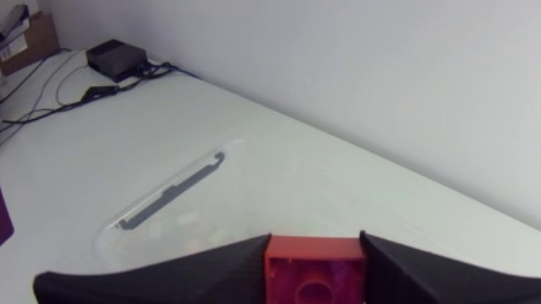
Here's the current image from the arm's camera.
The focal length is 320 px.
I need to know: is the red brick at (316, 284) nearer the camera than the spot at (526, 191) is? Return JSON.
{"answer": true}
